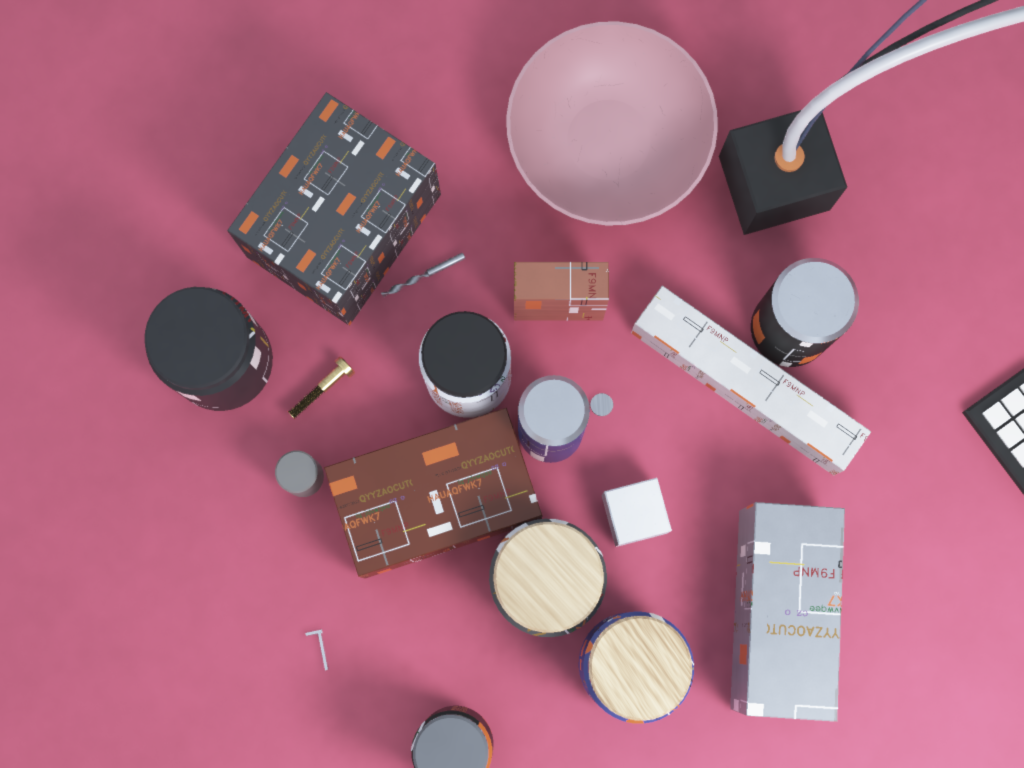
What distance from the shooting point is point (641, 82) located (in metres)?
1.37

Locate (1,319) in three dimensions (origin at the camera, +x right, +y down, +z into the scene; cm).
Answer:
(-42.4, -5.4, 135.2)

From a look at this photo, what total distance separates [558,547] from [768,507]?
0.16 metres

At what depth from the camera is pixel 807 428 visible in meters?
1.29

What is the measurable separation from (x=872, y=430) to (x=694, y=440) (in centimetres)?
14.6

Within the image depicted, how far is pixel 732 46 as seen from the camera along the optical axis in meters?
1.38

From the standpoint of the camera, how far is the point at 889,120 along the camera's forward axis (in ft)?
4.51

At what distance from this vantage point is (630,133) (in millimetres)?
1369

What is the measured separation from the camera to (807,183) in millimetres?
1287

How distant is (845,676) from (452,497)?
0.35 meters

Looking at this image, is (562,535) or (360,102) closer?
(562,535)

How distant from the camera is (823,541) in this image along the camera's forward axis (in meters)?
1.23

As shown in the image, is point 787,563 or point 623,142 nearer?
point 787,563

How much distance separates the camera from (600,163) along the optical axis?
4.479 feet

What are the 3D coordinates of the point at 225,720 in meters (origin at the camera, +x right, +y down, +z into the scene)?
(-0.229, 0.269, 1.303)

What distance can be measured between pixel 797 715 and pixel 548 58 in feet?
1.84

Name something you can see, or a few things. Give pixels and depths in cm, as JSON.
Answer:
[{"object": "jar", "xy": [636, 666], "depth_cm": 118.6}]
